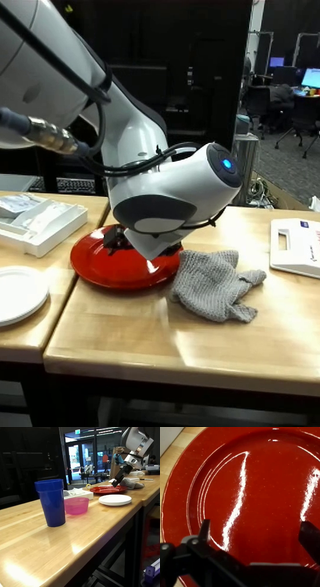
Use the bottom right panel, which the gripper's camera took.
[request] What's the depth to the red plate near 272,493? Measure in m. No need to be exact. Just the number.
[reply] 0.20
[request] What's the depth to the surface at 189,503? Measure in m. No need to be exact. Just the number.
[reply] 0.21
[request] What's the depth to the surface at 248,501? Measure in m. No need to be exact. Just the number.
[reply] 0.21
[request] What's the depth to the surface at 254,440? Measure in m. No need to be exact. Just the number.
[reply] 0.23
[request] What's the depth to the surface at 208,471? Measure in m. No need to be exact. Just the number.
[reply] 0.23
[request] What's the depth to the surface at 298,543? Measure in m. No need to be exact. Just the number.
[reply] 0.18
